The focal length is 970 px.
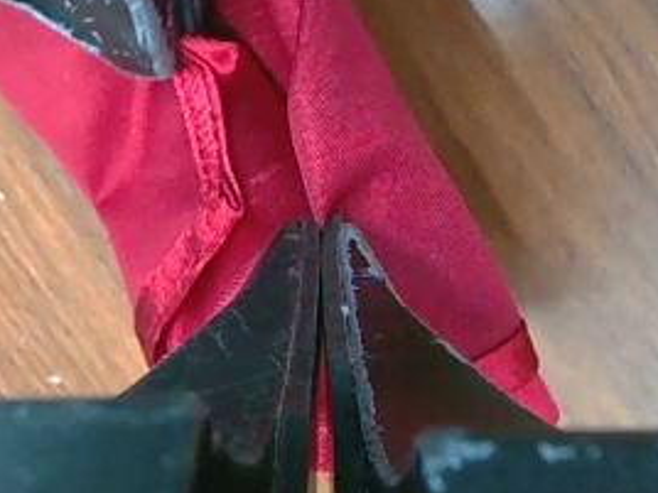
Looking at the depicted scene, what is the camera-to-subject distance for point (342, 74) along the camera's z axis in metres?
0.156

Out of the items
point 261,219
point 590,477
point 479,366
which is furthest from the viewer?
point 261,219

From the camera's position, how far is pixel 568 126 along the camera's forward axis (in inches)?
6.96

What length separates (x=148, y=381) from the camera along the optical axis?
0.289ft

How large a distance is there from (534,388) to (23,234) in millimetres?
127

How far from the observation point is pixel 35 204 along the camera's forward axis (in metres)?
0.224

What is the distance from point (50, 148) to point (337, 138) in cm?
7.9

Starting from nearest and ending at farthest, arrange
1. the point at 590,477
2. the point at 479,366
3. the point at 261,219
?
the point at 590,477 → the point at 479,366 → the point at 261,219

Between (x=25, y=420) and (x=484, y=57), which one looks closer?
(x=25, y=420)

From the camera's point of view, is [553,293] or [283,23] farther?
[553,293]

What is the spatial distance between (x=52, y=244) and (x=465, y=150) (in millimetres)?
101

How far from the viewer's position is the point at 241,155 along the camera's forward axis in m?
0.181

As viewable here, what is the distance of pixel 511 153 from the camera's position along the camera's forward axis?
0.182 meters

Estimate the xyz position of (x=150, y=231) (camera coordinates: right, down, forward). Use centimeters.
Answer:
(-3.6, -0.3, 19.8)

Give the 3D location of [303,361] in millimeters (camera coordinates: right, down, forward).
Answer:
(-2, 11, 95)

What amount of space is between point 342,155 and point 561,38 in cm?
4.9

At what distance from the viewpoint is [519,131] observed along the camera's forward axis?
18.0cm

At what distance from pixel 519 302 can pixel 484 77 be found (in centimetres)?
4.7

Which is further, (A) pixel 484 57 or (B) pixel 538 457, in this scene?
(A) pixel 484 57

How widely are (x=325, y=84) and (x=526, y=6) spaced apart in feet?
0.140

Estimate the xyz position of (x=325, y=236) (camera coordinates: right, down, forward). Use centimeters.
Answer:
(-0.1, -0.2, 13.9)

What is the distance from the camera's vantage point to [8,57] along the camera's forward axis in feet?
0.656

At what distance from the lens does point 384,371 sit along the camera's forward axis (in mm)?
91
